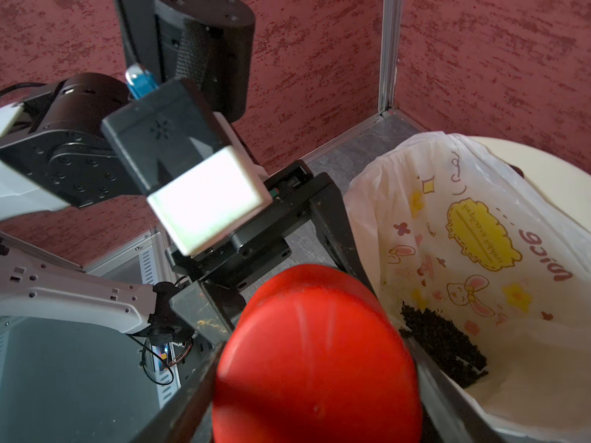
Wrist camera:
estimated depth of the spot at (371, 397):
72 mm
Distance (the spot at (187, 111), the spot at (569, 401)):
328 mm
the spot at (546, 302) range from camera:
280 mm
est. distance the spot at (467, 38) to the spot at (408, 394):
658 mm
